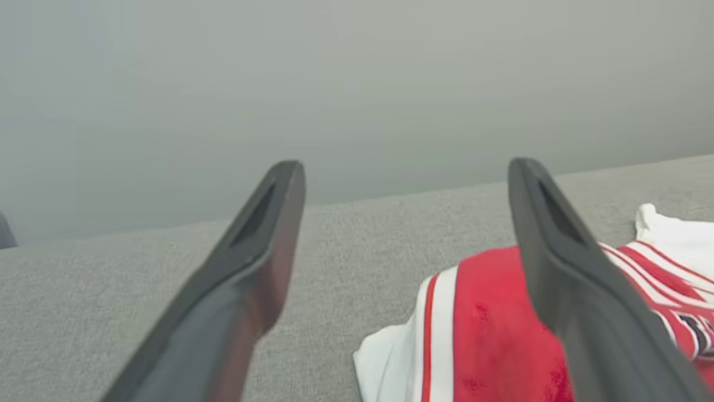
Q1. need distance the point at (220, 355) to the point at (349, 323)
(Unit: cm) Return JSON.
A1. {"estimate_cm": 25.8}

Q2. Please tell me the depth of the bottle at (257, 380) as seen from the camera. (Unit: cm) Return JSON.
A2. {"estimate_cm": null}

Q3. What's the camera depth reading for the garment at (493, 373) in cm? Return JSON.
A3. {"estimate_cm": 21.6}

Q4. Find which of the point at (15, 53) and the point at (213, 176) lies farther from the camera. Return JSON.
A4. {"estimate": "point at (213, 176)"}

